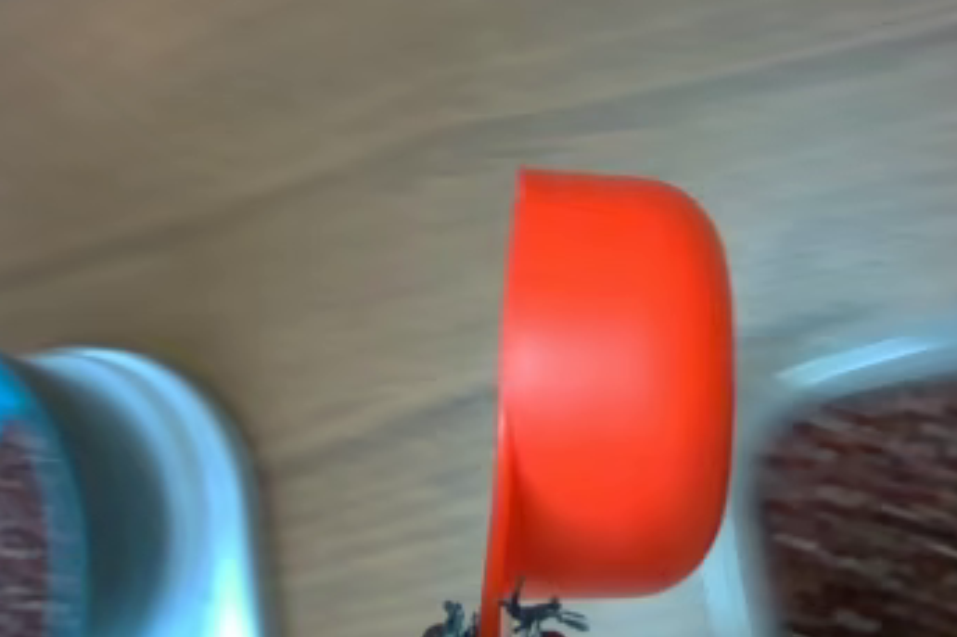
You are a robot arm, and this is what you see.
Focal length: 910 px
Question: Before I go further, how long is the orange scoop at pixel (616, 310)? Roughly is fine.
Answer: 55 mm.

Question: how wide the orange scoop at pixel (616, 310) is? Roughly is fine.
Answer: 29 mm, roughly.

Question: Work out how far the orange scoop at pixel (616, 310) is from the camera's viewpoint. Roughly is fine.
Answer: 108 mm from the camera.

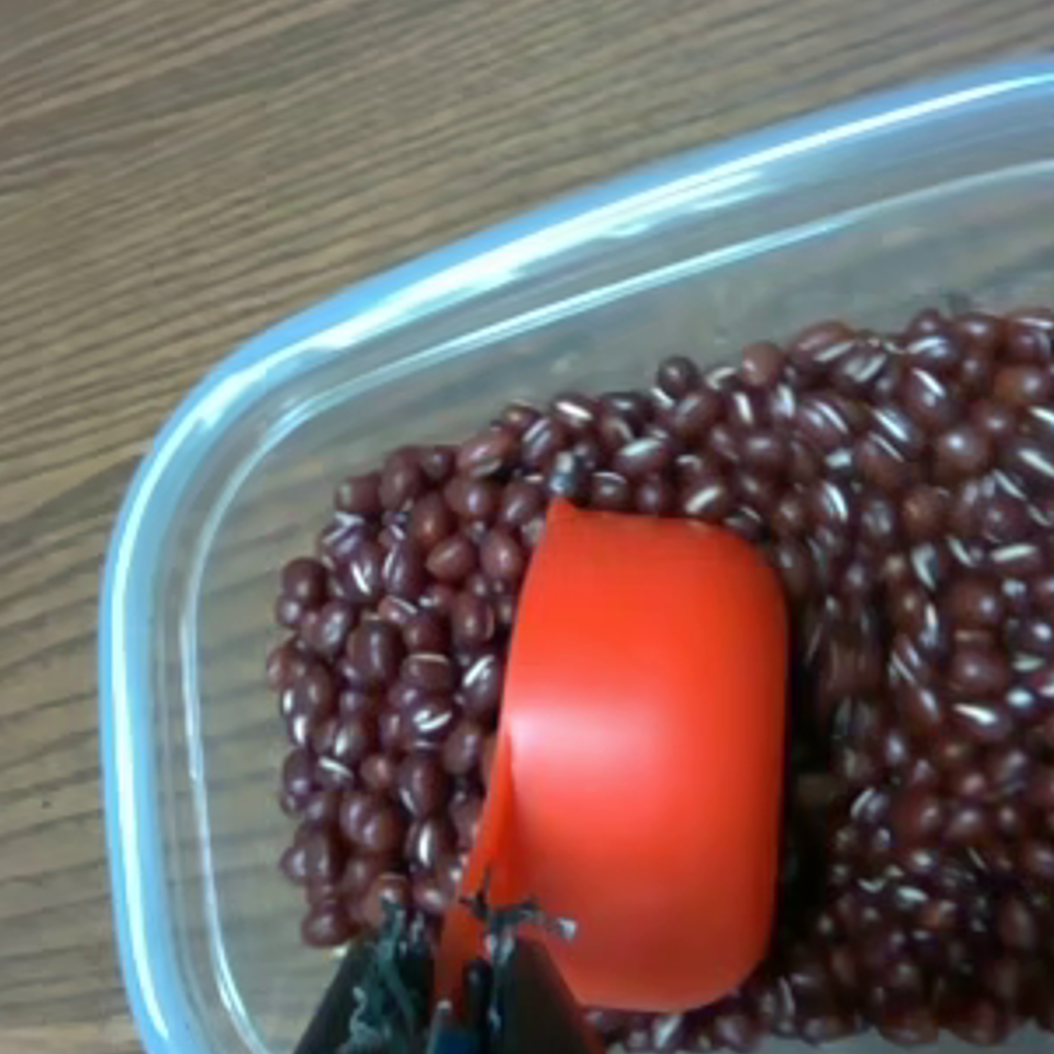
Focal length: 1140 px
Question: Work out how far the orange scoop at pixel (625, 838) is from the camera's viewpoint. Roughly is fine.
Answer: 119 mm from the camera.

